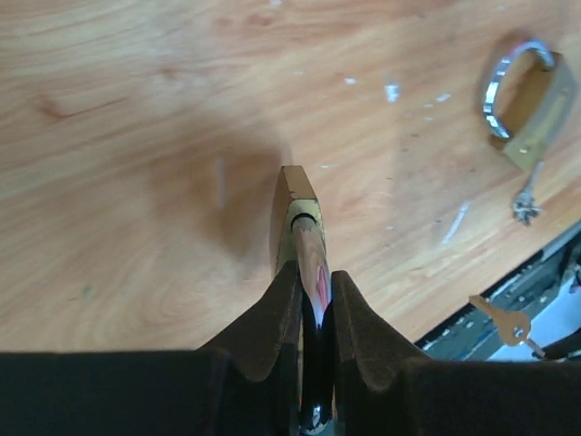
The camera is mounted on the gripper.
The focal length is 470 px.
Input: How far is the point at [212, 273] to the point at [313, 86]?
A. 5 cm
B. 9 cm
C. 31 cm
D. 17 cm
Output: B.
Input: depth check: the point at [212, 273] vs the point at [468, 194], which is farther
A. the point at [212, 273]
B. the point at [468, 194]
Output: B.
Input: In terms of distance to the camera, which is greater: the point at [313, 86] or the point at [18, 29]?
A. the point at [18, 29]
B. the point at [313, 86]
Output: B.
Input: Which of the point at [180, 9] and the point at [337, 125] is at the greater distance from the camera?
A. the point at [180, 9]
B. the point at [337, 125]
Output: B.
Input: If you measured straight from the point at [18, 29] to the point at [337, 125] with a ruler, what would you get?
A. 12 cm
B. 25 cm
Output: A.
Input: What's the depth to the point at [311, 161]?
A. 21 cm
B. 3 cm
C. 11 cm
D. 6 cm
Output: A.
